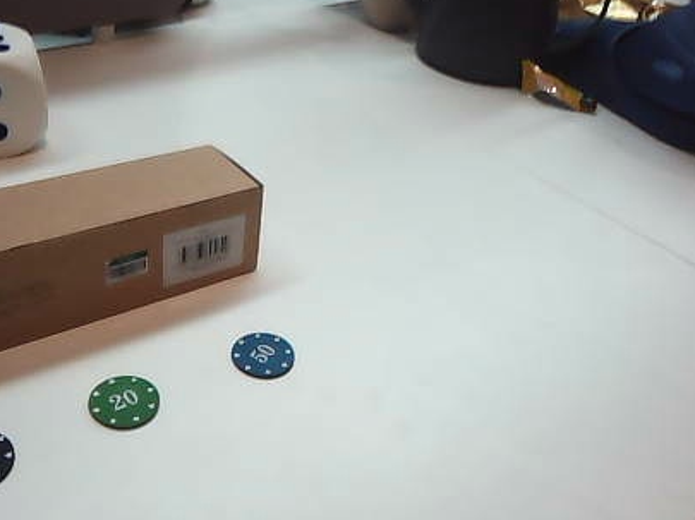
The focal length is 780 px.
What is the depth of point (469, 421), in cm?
44.7
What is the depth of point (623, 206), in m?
0.663
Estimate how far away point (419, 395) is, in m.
0.459
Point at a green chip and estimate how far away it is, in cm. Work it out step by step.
Pixel: (124, 402)
Endpoints: (90, 402), (158, 402)
Size in pixels = 158 − 90 = 68 px
Actual size ≈ 3.7 cm
Distance = focal length × actual size / size in pixels = 780 × 3.7 / 68 = 42.4 cm
